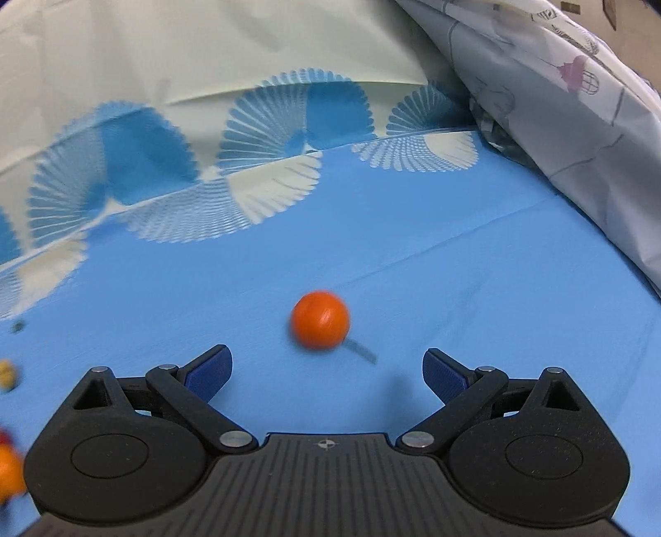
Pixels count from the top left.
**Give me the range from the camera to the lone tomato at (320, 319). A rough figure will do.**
7 in from the camera.

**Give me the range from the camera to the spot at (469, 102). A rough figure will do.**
20 in from the camera.

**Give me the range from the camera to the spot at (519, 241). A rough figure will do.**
11 in from the camera.

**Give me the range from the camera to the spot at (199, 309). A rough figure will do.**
8 in from the camera.

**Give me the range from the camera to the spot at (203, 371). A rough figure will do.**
4 in from the camera.

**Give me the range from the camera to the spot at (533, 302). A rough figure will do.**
8 in from the camera.

